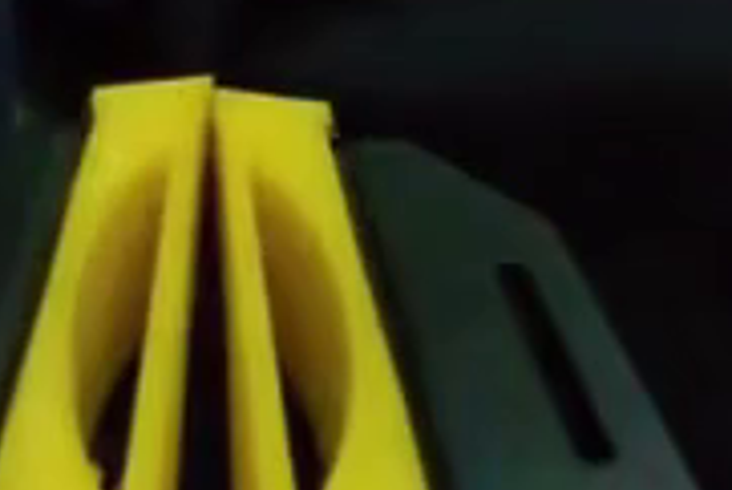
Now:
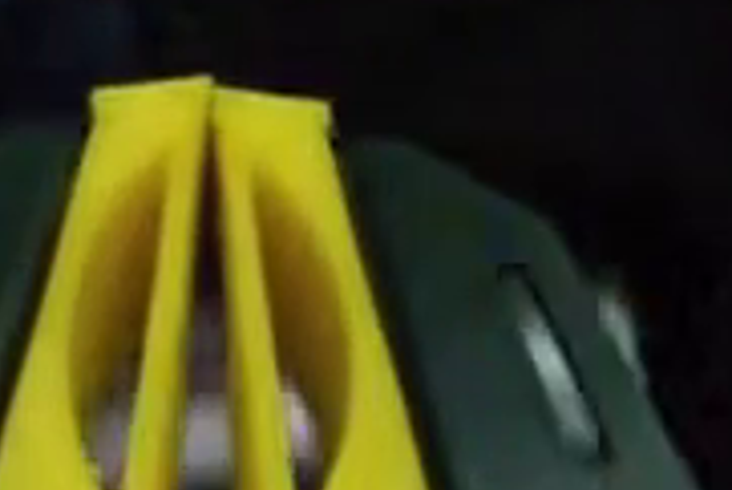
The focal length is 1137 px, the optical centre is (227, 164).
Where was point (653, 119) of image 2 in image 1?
out of view
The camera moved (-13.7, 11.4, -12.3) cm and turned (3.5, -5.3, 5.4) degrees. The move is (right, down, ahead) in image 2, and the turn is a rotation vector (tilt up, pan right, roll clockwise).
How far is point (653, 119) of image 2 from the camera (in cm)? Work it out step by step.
Same point in image 1: out of view, so can't triangulate
Depth by eye: about 28.6 cm
